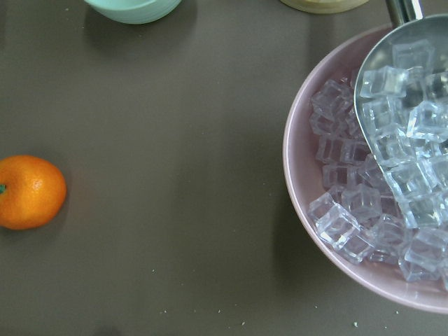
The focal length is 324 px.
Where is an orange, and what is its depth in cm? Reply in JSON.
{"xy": [30, 192], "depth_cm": 29.2}
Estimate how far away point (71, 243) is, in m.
0.334
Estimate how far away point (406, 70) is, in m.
0.230
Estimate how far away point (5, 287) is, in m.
0.332
